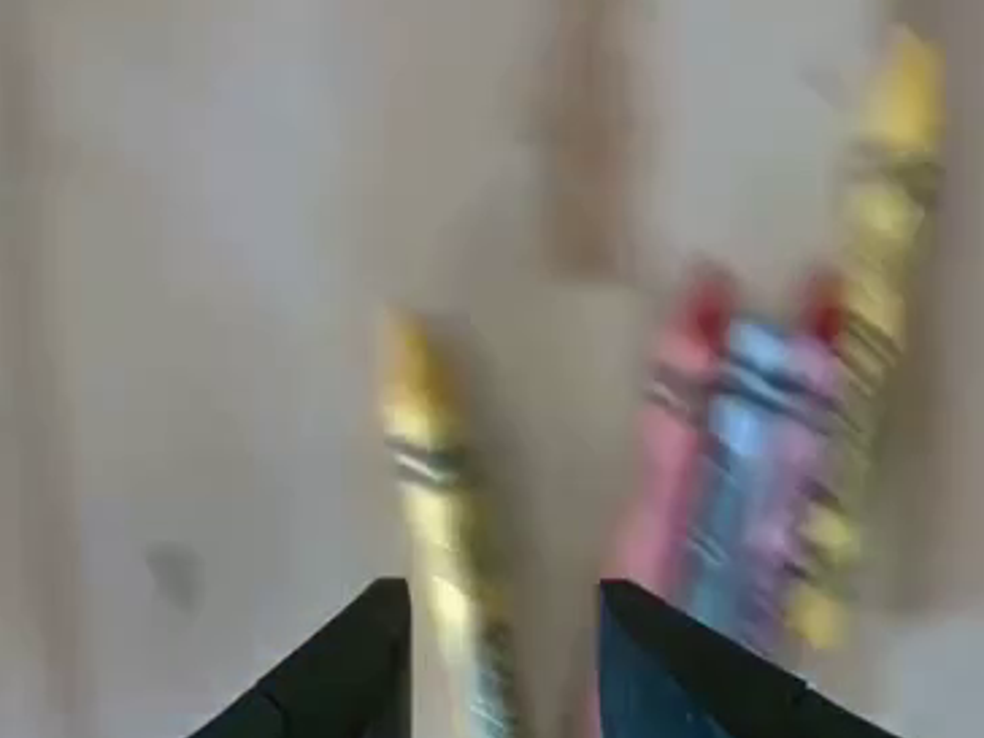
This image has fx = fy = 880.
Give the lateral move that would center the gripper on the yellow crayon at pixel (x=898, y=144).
6.1 centimetres right.
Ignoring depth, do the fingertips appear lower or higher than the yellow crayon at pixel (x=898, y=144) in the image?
Lower.
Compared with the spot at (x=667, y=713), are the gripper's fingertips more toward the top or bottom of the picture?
Top.
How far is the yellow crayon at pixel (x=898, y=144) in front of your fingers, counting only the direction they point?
4.5 centimetres.
